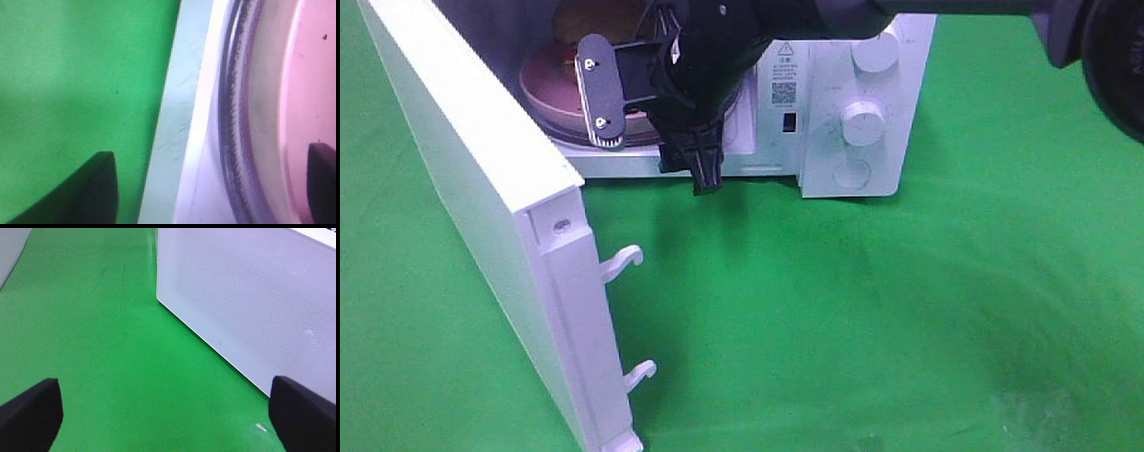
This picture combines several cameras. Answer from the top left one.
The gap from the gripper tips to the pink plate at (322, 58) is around 0.093 m.
